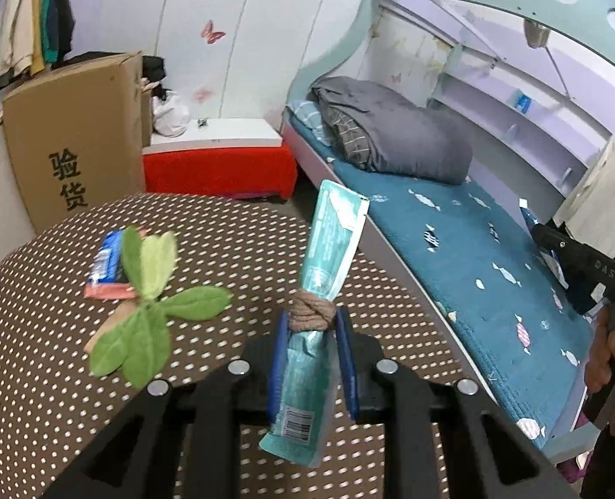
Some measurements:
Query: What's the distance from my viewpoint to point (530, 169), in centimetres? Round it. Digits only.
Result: 118
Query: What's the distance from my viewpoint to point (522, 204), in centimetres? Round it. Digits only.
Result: 21
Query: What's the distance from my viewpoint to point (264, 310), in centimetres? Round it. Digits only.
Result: 24
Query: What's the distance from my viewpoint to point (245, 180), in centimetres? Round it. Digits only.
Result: 130
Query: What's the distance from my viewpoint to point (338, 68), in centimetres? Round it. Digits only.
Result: 135
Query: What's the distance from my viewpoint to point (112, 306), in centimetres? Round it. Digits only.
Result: 19
